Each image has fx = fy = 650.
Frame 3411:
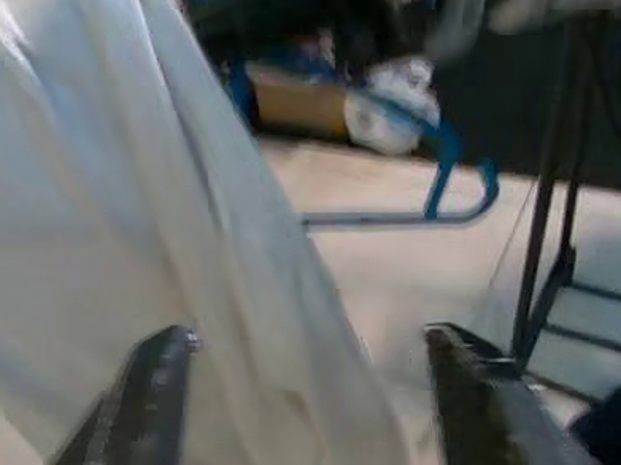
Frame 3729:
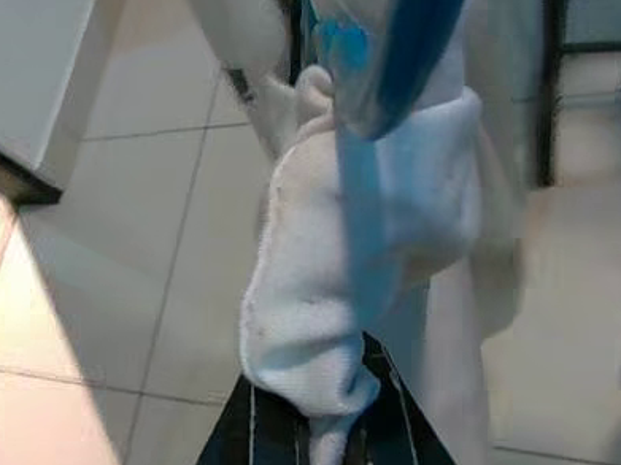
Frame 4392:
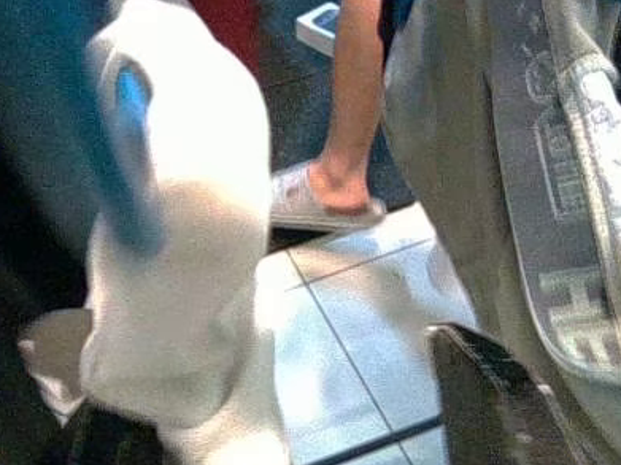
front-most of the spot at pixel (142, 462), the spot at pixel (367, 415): spot at pixel (142, 462)
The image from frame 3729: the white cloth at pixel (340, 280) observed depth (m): 0.084
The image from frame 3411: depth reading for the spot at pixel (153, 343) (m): 0.101
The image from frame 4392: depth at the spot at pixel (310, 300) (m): 1.019
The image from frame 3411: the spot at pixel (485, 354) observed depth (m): 0.100
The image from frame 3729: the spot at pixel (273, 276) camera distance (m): 0.084
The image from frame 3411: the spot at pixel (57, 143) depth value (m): 0.215
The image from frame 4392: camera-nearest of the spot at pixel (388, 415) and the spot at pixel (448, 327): spot at pixel (448, 327)
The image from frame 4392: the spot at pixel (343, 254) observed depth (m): 1.070
